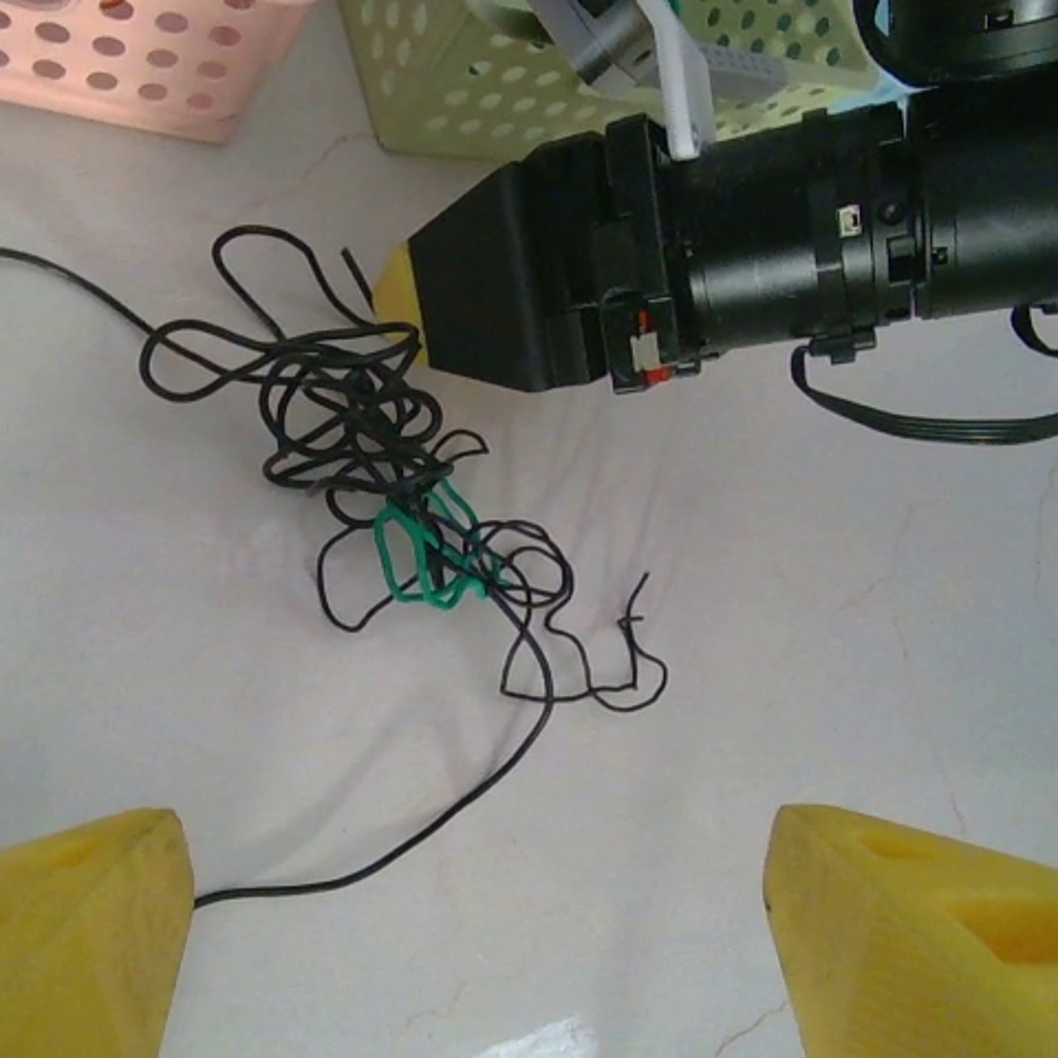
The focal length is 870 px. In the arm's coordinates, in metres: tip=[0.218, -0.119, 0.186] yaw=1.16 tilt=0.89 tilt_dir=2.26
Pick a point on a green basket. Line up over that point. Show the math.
Green basket: pixel (455, 78)
Where the gripper would land: (173, 831)
Error right in the picture: about 0.058 m
Error up in the picture: about 0.237 m
Picture right, in the arm's axes = (cos(yaw), sin(yaw)) = (cos(1.16), sin(1.16)) = (0.399, 0.917)
Picture up, in the arm's axes = (-sin(yaw), cos(yaw)) = (-0.917, 0.399)
Move = error right * picture right + error up * picture up = 0.058 * (0.399, 0.917) + 0.237 * (-0.917, 0.399) = (-0.194, 0.148) m
New position = tip + move = (0.218, -0.119) + (-0.194, 0.148) = (0.024, 0.029) m
Distance to move = sqrt((-0.194)^2 + 0.148^2) = 0.244 m
Lined up already (within 0.02 m)? 0.244 >= 0.02, so no
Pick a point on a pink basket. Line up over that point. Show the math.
Pink basket: pixel (177, 67)
Where the gripper would land: (173, 831)
Error right in the picture: about -0.027 m
Error up in the picture: about 0.214 m
Picture right, in the arm's axes = (cos(yaw), sin(yaw)) = (cos(1.16), sin(1.16)) = (0.399, 0.917)
Picture up, in the arm's axes = (-sin(yaw), cos(yaw)) = (-0.917, 0.399)
Move = error right * picture right + error up * picture up = -0.027 * (0.399, 0.917) + 0.214 * (-0.917, 0.399) = (-0.207, 0.061) m
New position = tip + move = (0.218, -0.119) + (-0.207, 0.061) = (0.011, -0.058) m
Distance to move = sqrt((-0.207)^2 + 0.061^2) = 0.216 m
Lined up already (within 0.02 m)? 0.216 >= 0.02, so no
